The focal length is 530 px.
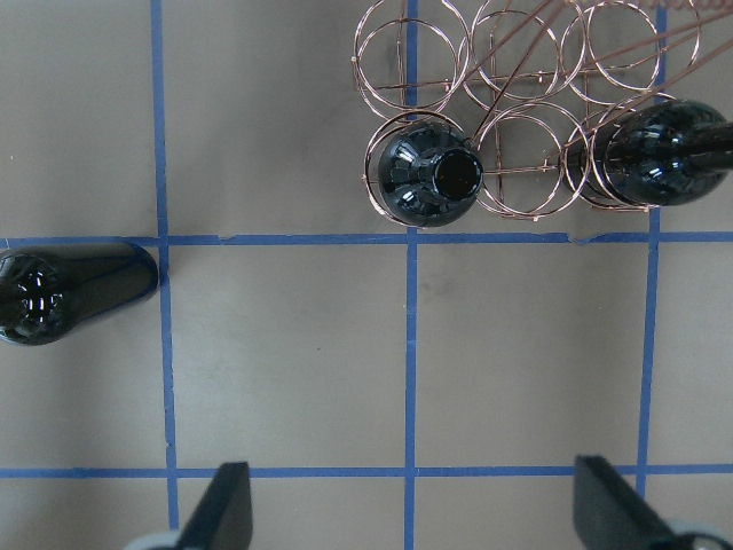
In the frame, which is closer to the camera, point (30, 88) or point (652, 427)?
point (30, 88)

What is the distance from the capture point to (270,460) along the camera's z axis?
54.2 cm

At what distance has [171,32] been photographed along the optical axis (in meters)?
0.50

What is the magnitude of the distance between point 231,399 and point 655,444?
0.43 metres

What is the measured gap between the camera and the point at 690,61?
50.1 centimetres

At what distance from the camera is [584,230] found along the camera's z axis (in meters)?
0.52

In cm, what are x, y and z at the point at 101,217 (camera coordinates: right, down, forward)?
(-26.6, -5.3, 51.8)

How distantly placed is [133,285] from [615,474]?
438 millimetres

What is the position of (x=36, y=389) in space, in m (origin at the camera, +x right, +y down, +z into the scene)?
(-0.343, 0.119, 0.535)

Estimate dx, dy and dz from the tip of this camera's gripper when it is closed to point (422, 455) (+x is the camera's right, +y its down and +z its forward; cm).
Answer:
(3.9, 12.8, 38.2)

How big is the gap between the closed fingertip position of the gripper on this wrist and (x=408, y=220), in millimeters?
229

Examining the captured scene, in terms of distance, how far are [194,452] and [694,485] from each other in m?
0.52

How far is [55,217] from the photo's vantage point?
0.52m

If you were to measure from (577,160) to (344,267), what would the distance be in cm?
23.3

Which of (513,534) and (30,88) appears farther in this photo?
(513,534)

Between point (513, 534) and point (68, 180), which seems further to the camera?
point (513, 534)

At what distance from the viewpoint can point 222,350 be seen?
531 mm

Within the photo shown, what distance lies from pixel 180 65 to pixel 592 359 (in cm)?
49.4

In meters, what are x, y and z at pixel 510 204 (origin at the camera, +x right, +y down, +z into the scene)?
(0.133, -0.065, 0.515)

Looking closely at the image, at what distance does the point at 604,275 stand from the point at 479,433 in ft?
0.66

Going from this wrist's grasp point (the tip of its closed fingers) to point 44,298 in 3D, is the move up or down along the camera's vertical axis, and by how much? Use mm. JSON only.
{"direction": "up", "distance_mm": 42}

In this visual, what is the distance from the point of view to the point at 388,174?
0.35 metres

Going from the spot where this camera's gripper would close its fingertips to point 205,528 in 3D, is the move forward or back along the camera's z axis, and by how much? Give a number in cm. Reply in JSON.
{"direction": "back", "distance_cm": 4.9}

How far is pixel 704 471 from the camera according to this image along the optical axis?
1.778ft

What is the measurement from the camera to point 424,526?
549 mm
